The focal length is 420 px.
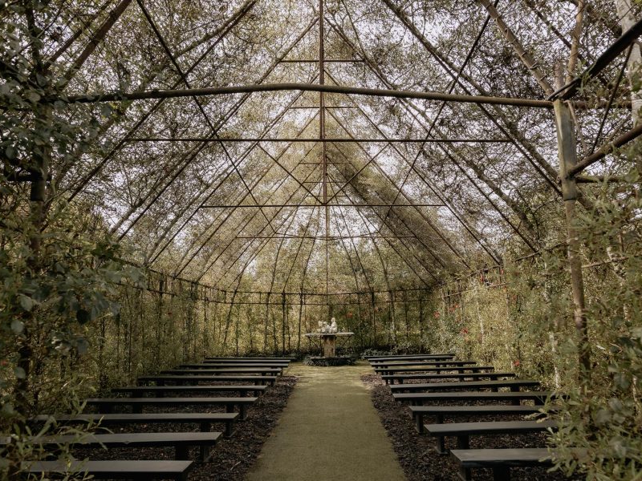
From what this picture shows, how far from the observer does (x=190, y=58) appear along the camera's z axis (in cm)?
513

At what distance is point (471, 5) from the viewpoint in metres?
4.59

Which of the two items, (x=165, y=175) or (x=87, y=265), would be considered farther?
(x=165, y=175)

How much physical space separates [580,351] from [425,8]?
4420mm

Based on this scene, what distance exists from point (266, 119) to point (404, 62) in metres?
2.87

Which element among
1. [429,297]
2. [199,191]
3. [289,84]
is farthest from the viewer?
[429,297]

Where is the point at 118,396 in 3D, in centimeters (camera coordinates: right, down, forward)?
(-300, 231, 630)

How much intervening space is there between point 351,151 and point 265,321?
710 centimetres

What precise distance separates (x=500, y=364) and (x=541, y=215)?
11.7 ft

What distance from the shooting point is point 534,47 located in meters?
4.05

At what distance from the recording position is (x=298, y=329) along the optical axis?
1470cm

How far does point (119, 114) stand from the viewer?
8.69ft

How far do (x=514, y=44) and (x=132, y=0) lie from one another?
3.58 m

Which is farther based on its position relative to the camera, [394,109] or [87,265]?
[394,109]

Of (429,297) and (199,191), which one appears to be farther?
(429,297)

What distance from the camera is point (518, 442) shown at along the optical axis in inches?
194

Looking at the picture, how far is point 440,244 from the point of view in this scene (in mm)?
10364

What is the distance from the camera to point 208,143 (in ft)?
22.1

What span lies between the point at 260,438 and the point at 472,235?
5370 millimetres

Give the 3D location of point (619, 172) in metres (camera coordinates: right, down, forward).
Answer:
(1.45, -0.33, 2.01)

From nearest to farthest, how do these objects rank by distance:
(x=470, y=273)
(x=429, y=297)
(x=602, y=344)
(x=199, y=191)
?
(x=602, y=344)
(x=199, y=191)
(x=470, y=273)
(x=429, y=297)

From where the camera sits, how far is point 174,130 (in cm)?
580

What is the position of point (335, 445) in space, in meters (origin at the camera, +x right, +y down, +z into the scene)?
(0.18, 2.49, 5.12)
